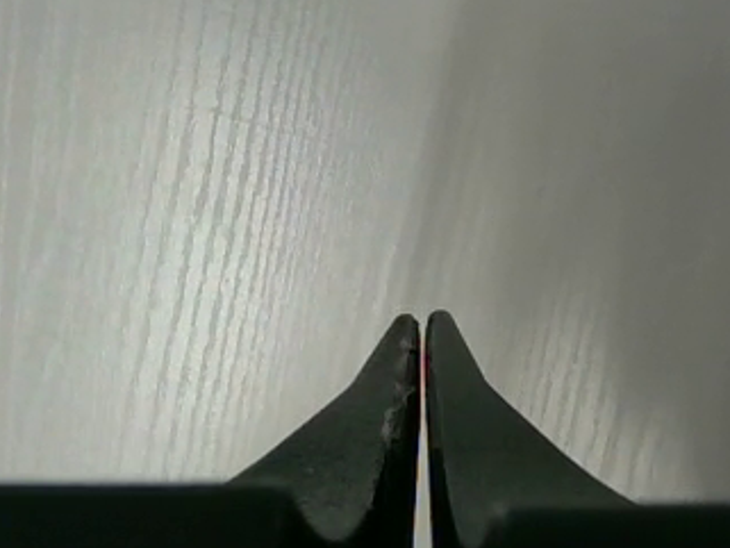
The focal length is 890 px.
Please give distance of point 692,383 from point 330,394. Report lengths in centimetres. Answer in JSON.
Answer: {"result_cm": 8.7}
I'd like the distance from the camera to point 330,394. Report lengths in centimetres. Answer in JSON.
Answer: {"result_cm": 21.7}
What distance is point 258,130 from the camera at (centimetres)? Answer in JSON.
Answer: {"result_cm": 19.8}
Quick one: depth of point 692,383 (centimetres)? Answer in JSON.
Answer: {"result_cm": 21.0}
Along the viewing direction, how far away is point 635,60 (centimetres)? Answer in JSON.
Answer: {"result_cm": 18.8}
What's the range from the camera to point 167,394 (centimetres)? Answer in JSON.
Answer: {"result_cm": 21.9}
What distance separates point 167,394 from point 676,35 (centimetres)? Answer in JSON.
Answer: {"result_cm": 14.4}
